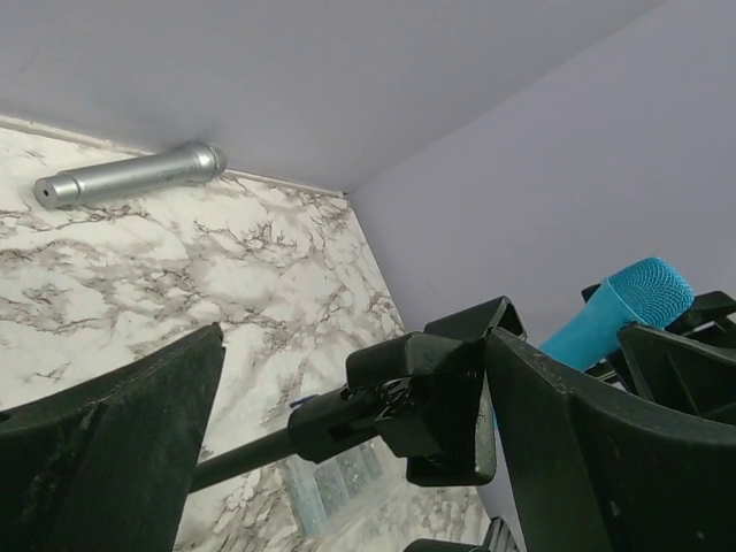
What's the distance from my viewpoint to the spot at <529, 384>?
Around 0.104 m
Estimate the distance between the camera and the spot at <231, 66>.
Around 0.454 m
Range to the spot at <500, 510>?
Around 0.911 m
